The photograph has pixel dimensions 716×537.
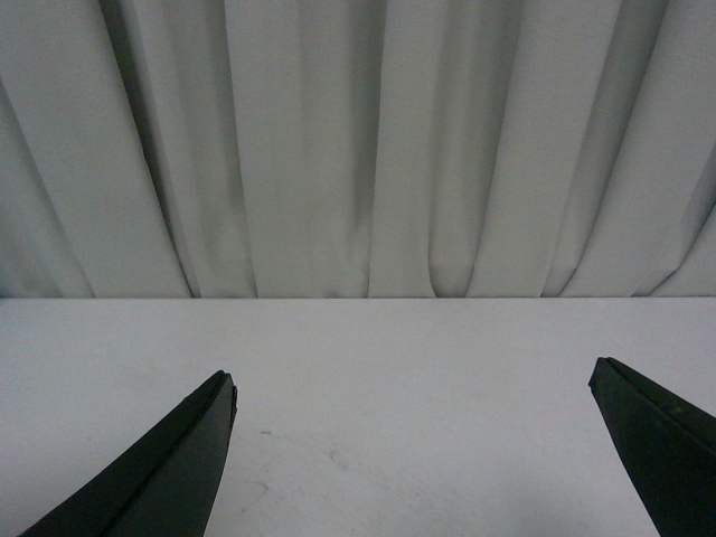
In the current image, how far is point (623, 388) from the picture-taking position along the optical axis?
0.294 feet

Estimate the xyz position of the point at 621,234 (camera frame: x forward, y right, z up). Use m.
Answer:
(0.513, 0.305, 0.046)

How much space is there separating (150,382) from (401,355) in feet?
0.891

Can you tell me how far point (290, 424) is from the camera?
1.370 feet

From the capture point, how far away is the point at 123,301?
59.9cm

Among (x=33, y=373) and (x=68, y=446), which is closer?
(x=68, y=446)

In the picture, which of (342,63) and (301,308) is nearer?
(342,63)

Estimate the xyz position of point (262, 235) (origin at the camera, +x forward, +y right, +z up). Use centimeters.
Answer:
(53.1, -11.4, 4.6)

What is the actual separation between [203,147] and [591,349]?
0.486 m

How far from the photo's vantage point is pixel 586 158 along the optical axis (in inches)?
18.73

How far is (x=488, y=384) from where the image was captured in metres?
0.462

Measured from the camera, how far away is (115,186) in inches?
19.45

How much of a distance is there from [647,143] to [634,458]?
0.460m

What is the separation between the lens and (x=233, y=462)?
0.382 meters

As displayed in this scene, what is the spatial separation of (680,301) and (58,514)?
70.4 cm

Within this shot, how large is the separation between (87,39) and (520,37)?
0.397 metres

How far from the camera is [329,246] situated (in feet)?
1.782

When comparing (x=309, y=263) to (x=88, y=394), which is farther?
(x=309, y=263)

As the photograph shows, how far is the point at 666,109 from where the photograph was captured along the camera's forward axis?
0.423 meters

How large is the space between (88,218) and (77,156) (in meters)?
0.080

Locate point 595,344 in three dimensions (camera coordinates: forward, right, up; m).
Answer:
(0.513, 0.275, -0.081)
